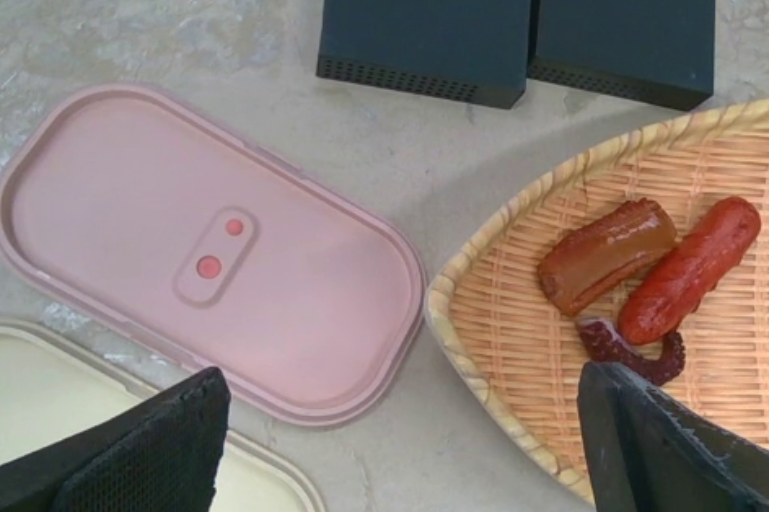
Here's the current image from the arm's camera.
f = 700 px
**To grasp the red sausage at [683, 278], what opening width is needed? Answer in mm. Roughly is fine. Leave out the unit.**
25

